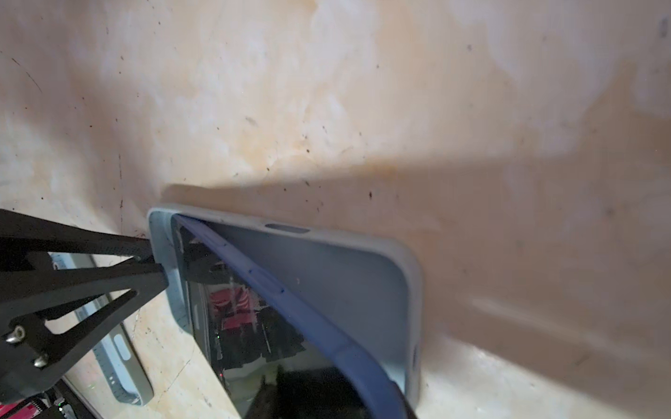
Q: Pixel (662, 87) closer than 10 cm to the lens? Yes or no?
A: Yes
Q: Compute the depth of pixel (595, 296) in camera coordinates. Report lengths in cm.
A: Looks like 8.0 cm.
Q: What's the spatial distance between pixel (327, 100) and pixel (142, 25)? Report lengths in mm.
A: Roughly 105 mm.
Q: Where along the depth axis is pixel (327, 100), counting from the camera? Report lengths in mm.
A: About 106 mm.
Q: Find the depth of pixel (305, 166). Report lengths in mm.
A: It's 117 mm away.
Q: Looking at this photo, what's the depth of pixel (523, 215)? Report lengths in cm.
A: It's 8.4 cm away.
